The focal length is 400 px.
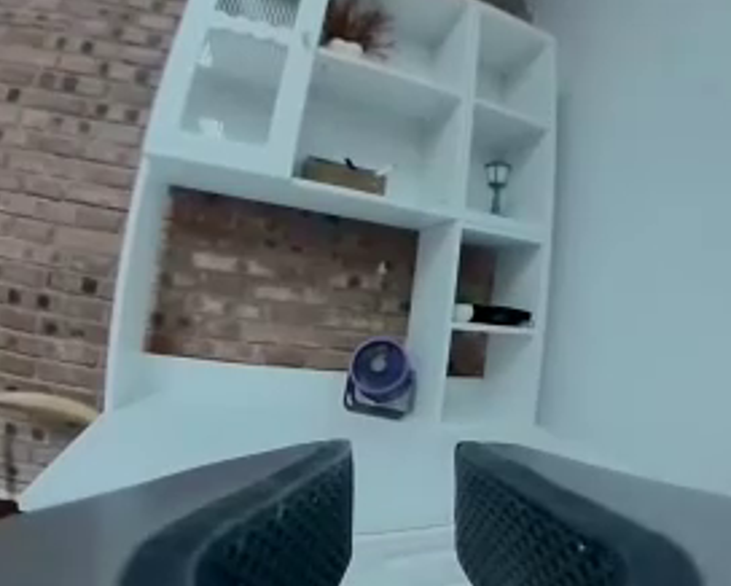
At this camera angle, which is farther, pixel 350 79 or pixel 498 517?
pixel 350 79

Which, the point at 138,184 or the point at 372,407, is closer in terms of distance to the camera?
the point at 138,184

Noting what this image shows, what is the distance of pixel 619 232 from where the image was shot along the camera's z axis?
1015 mm

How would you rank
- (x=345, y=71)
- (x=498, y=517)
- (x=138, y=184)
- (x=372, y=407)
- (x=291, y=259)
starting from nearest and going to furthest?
1. (x=498, y=517)
2. (x=138, y=184)
3. (x=345, y=71)
4. (x=372, y=407)
5. (x=291, y=259)

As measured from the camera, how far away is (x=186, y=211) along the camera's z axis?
1.029m

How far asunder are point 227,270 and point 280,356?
275mm

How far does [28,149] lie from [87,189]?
211 mm

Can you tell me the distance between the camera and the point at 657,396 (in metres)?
0.863

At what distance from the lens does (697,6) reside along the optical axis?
720 millimetres

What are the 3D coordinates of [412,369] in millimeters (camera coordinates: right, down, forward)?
(122, 203, 1064)

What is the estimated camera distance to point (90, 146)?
942 millimetres

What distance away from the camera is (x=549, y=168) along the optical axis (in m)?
1.019

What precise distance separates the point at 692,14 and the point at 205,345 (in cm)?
160.4

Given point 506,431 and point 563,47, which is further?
point 563,47

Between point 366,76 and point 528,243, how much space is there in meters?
0.612

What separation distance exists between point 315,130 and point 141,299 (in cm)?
62.5

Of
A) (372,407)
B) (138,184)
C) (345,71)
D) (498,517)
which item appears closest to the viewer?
(498,517)

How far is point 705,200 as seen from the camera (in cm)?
76.2

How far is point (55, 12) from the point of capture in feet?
2.851

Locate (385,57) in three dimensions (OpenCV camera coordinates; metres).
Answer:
(0.048, -0.651, 1.011)

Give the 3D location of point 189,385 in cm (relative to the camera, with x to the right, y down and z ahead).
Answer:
(-42.9, 23.1, 96.5)

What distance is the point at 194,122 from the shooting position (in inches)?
29.63

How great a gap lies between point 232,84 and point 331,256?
21.32 inches
